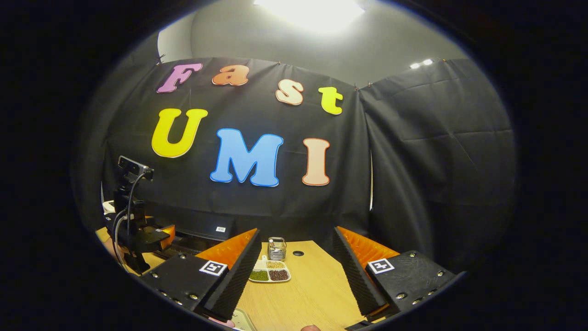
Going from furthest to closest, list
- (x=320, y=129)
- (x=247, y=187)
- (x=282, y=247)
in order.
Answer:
(x=320, y=129) → (x=247, y=187) → (x=282, y=247)

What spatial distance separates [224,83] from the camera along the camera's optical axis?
64.3cm

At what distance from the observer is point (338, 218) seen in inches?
30.32

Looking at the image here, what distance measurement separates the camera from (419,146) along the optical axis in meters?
0.592

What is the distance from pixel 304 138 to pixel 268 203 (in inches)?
16.25

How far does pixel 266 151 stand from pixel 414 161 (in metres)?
0.805

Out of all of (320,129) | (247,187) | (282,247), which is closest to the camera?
(282,247)

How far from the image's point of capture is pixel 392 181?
0.721 meters

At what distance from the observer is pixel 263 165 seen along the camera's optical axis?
0.671m

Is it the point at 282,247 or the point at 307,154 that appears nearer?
the point at 282,247

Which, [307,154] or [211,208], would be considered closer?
[211,208]

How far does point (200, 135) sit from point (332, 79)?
0.984m

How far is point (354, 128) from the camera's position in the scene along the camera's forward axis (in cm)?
86.8

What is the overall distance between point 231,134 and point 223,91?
1.038 feet

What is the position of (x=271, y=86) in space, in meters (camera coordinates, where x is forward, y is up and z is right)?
(0.725, 0.542, -0.139)

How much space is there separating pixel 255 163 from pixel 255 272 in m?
0.522

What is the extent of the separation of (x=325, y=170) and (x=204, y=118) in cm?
71.4

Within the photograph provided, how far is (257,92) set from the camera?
0.697m

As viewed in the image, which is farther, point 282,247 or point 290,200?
point 290,200

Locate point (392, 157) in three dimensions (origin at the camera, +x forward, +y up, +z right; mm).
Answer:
(741, 74, 587)

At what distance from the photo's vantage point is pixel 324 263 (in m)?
0.482

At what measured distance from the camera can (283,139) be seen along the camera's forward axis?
715 mm

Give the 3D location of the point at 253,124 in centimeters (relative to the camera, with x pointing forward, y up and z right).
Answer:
(67.4, 24.5, -20.6)
